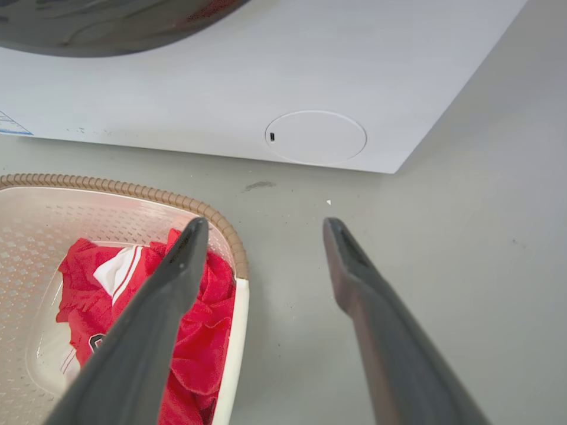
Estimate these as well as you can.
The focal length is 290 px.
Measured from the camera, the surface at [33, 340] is 33.1 cm away.
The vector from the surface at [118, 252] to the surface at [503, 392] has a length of 45.8 cm.
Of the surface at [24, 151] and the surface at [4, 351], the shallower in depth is the surface at [4, 351].
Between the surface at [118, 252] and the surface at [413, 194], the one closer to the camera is the surface at [118, 252].
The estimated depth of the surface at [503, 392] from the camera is 31.6 cm.
